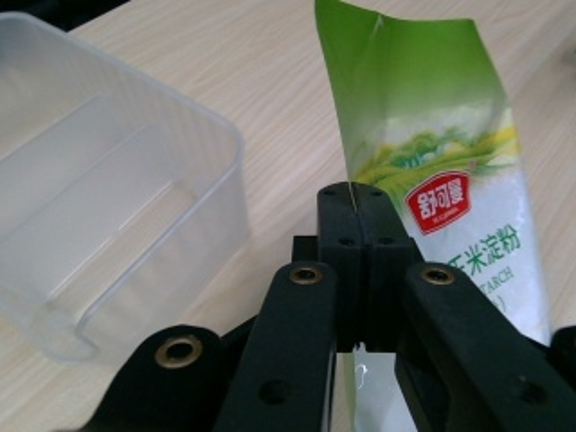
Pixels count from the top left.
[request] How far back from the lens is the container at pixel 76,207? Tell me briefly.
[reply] Somewhere near 307 mm.
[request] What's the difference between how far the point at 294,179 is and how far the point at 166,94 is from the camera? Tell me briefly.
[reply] About 69 mm.
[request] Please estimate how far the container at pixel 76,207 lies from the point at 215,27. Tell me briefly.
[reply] Roughly 242 mm in a straight line.
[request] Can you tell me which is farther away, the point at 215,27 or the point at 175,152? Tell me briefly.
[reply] I'd go with the point at 215,27.
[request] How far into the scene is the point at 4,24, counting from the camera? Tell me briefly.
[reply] Close to 295 mm.
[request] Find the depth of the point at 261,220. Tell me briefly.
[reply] Roughly 294 mm from the viewpoint.
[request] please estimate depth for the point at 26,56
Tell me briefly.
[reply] The camera is 314 mm from the point at 26,56.
